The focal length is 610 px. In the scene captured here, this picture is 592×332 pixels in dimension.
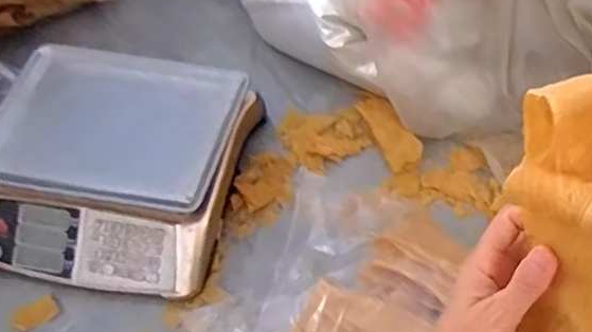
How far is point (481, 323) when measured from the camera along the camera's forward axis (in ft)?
1.080

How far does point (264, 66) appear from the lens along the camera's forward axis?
3.834 feet

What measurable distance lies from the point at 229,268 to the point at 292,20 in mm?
382

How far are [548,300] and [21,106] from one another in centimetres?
87.2

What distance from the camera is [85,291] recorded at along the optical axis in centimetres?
94.2

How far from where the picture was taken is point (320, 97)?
1088 millimetres

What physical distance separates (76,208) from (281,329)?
380 mm

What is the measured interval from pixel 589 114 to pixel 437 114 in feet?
2.213

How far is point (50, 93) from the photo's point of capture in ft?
3.332

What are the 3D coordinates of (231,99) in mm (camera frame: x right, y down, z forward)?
(-85, -95, 968)

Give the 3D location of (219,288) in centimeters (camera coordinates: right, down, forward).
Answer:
(-10.1, 17.9, 92.8)

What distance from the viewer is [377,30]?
87.3cm

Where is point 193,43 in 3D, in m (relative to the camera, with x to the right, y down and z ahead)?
(-0.170, -0.218, 1.210)

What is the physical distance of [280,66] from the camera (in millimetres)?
1145

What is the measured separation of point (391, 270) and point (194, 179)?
1.081ft

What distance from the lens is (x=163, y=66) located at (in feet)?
3.360

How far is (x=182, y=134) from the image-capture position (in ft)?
3.134
